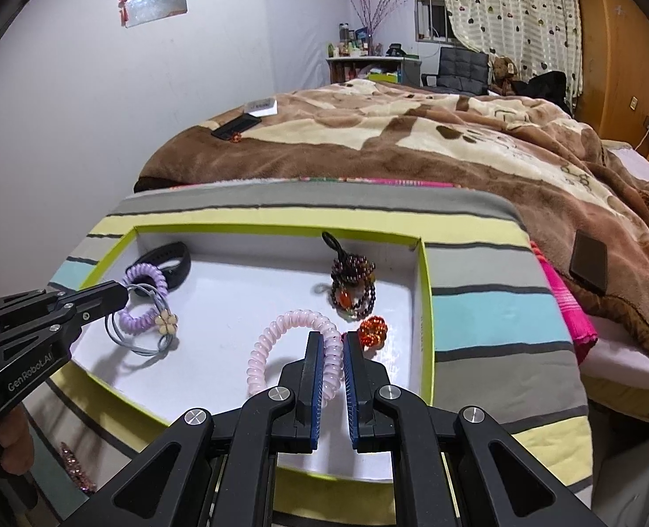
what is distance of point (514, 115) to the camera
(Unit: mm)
768 mm

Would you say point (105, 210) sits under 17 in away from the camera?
Nope

